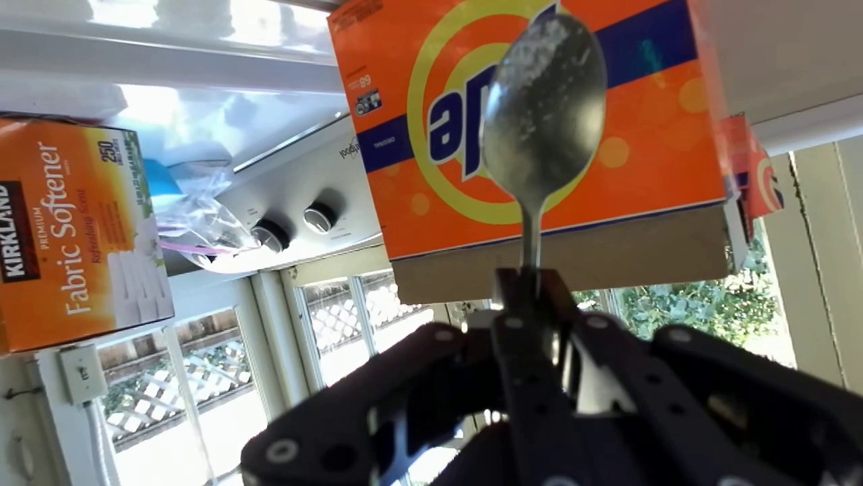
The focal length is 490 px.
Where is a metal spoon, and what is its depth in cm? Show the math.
Pixel: (543, 122)
Edge pixels: (482, 129), (594, 154)
Size in pixels = √((594 − 482)² + (154 − 129)²) = 115 px
True size ≈ 3.4 cm
Distance = focal length × true size / size in pixels = 490 × 3.4 / 115 = 14.5 cm
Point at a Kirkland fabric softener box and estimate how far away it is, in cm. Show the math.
Pixel: (85, 289)
Edge pixels: (86, 127), (86, 337)
Size in pixels = 337 − 127 = 210 px
True size ≈ 18.4 cm
Distance = focal length × true size / size in pixels = 490 × 18.4 / 210 = 42.9 cm
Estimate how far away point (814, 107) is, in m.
0.405
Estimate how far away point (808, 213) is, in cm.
63.7
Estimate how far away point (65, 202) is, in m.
0.410
